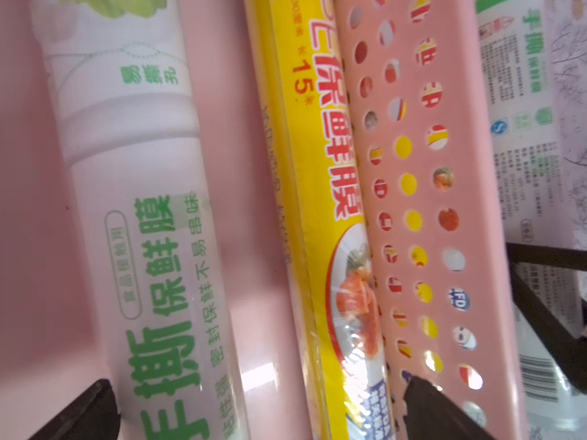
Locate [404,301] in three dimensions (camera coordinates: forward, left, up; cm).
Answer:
(14.5, -5.0, -3.5)

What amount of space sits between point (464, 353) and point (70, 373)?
162 mm

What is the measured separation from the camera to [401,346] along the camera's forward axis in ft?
0.495

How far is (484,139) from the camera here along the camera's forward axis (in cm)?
11.1

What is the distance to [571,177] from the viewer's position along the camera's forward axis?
0.285 meters

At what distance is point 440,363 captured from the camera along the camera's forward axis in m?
0.137

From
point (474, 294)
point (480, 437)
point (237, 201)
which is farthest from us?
point (237, 201)

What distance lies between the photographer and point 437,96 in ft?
0.383

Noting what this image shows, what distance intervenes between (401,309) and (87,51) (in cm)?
15.2

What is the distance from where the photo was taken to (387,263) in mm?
148

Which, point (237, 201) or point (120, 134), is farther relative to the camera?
point (237, 201)

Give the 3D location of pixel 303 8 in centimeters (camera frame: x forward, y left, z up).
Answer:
(12.5, -0.3, 8.2)

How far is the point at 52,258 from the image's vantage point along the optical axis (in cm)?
11.6

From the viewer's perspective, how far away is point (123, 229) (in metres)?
0.080

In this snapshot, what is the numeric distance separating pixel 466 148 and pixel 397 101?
33 millimetres

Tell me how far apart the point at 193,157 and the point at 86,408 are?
70 mm

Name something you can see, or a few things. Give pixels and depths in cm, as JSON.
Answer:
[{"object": "grape-label roll", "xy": [134, 171], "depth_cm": 8.1}, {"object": "yellow roll", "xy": [312, 125], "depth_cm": 12.9}]

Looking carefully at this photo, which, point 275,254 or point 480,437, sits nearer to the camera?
point 480,437
